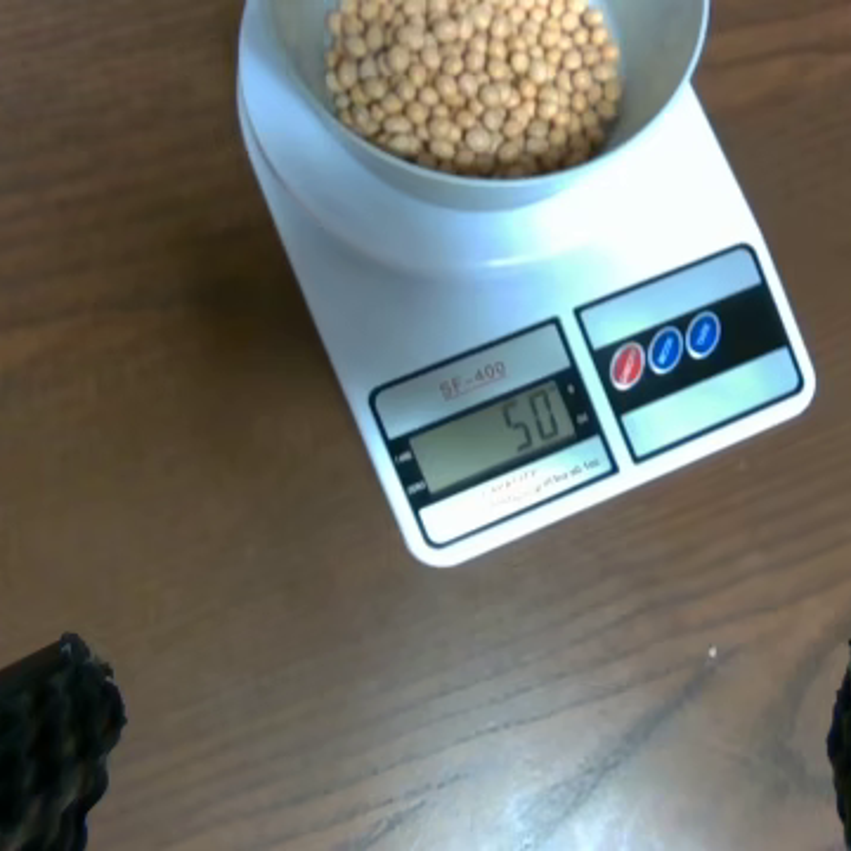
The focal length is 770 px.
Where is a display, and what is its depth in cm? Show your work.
Pixel: (514, 426)
Edge pixels: (418, 467), (565, 408)
Span in pixels = sqrt((565 - 418)^2 + (467 - 408)^2) = 158 px
Actual span ≈ 5.2 cm
Distance = focal length * actual span / span in pixels = 770 * 5.2 / 158 = 25.3 cm
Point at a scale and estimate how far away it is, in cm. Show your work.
Pixel: (561, 339)
Edge pixels: (308, 301), (713, 135)
Span in pixels = sqrt((713 - 308)^2 + (301 - 135)^2) = 438 px
Actual span ≈ 15.0 cm
Distance = focal length * actual span / span in pixels = 770 * 15.0 / 438 = 26.4 cm
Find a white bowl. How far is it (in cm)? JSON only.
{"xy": [655, 67], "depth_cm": 22.4}
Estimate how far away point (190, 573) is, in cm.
25.2
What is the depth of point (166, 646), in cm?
24.9
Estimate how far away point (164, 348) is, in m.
0.26
